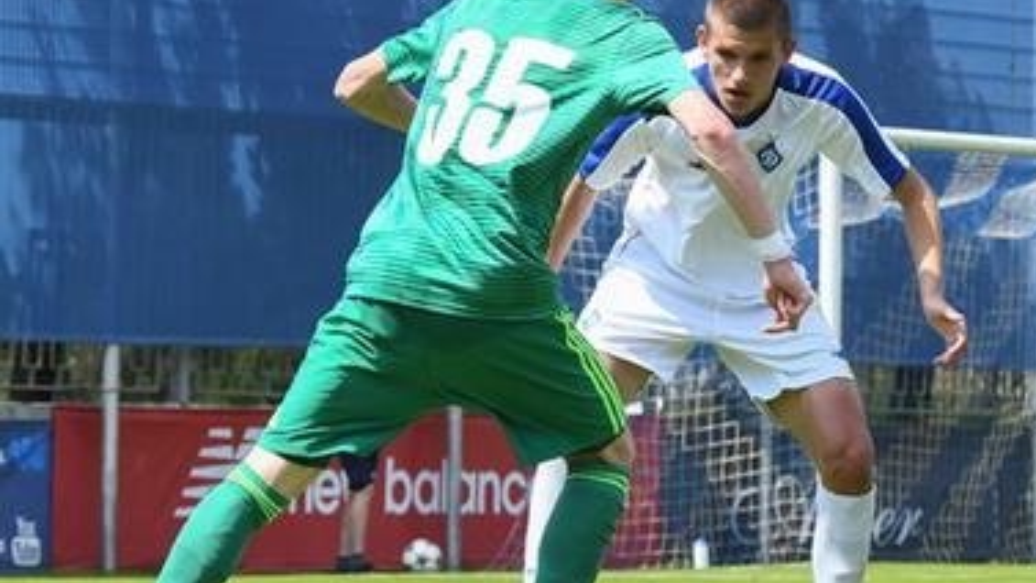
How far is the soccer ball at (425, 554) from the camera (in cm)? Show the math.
Endpoints: (401, 554), (443, 554)
Actual size ≈ 33.6 cm
Size in pixels = 443 - 401 = 42 px
Focal length ≈ 5940 px
Distance = focal length × actual size / size in pixels = 5940 × 33.6 / 42 = 4752.0 cm
